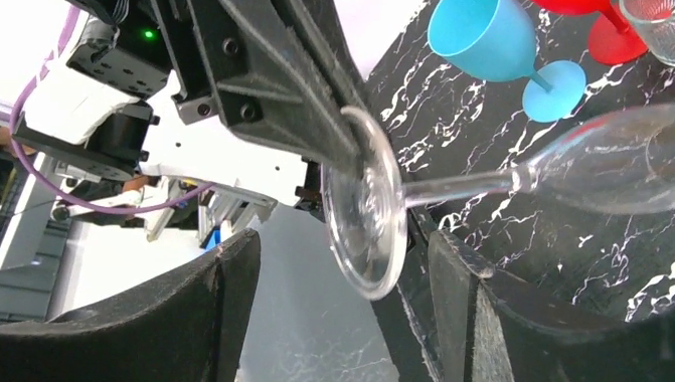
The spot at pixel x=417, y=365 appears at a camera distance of 20.3 inches.
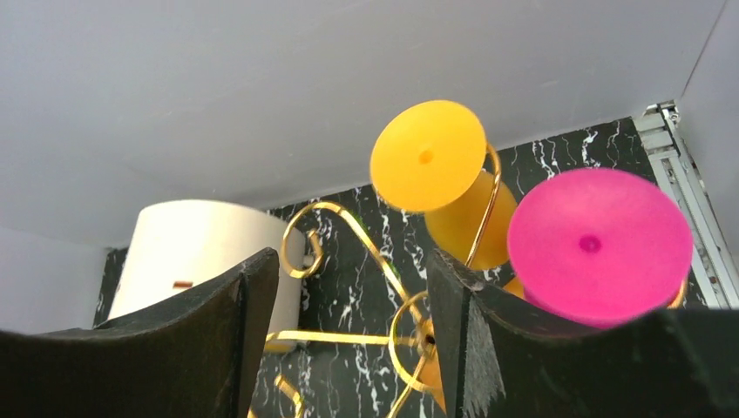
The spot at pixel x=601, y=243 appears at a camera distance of 7.0 inches.
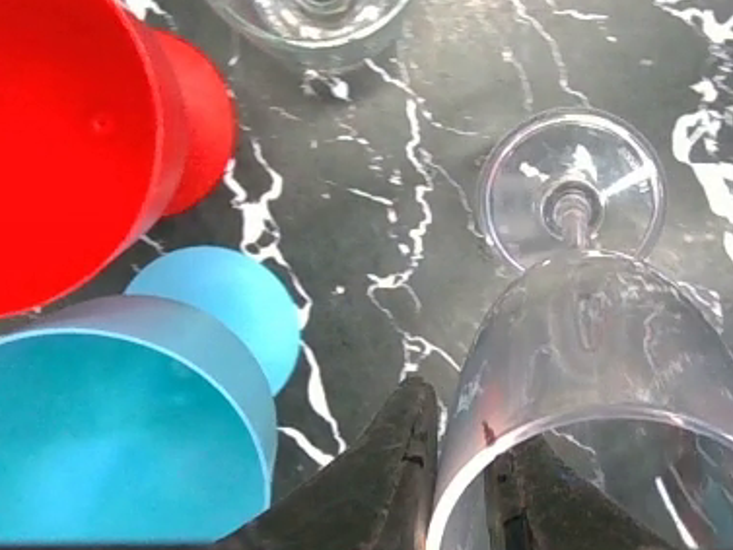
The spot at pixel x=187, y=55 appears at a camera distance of 13.2 inches.
